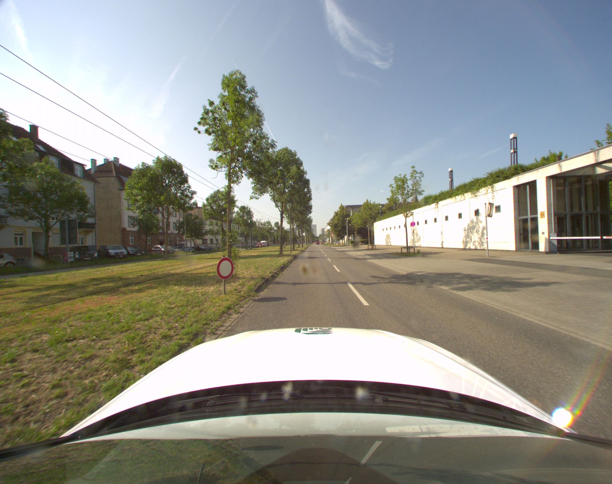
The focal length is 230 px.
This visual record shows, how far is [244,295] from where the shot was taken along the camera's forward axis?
6242mm

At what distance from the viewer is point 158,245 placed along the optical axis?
167 feet

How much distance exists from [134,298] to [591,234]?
25.0 meters

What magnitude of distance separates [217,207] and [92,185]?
2187cm

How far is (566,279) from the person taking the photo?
23.8 ft

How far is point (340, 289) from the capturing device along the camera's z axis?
7.17 metres

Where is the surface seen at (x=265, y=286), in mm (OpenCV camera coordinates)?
(-1490, 1510, 7611)

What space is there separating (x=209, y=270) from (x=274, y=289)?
17.9 feet

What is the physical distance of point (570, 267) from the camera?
909 centimetres

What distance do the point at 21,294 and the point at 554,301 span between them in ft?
46.9

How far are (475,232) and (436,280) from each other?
17028 millimetres

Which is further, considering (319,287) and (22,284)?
(22,284)

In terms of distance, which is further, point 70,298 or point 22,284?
point 22,284

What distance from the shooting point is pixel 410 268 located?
12053 millimetres

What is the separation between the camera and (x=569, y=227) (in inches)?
673

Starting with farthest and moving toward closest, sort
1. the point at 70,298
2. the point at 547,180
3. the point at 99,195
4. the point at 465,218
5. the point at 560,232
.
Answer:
the point at 99,195
the point at 465,218
the point at 560,232
the point at 547,180
the point at 70,298

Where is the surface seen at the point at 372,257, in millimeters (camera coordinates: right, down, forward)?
(5460, 1448, 20149)

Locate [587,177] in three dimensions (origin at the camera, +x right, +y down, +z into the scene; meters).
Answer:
(18.20, -4.10, 15.02)

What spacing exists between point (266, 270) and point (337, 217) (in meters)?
55.2

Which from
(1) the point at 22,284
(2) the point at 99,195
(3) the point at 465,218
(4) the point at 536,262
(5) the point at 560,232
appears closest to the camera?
(1) the point at 22,284

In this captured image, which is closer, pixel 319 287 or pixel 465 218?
pixel 319 287

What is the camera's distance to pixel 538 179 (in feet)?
50.1

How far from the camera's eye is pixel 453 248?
24.8 metres
